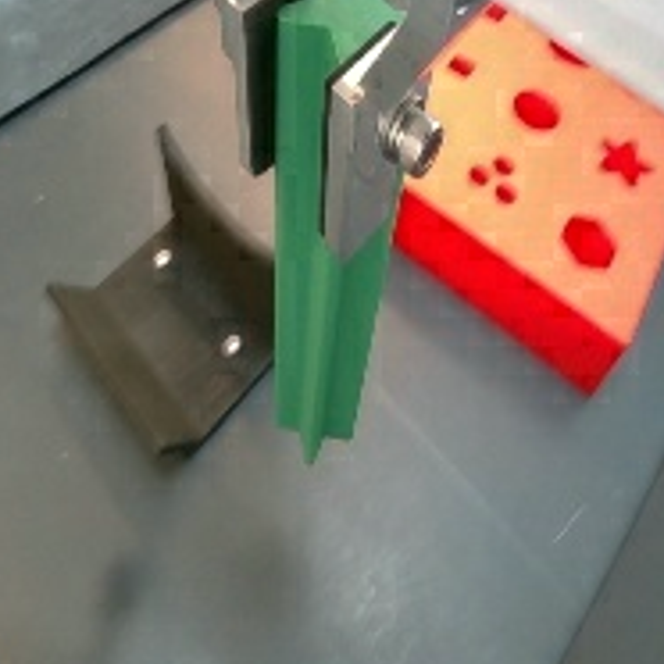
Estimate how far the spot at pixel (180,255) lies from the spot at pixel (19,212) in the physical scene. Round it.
14 cm
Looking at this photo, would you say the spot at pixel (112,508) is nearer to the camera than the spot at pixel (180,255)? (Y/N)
Y
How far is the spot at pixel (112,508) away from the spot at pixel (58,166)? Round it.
23 cm
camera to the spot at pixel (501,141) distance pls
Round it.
41 cm
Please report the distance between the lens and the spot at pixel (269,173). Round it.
45 cm
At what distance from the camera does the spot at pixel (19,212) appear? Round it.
41 cm
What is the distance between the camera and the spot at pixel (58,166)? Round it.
43 cm
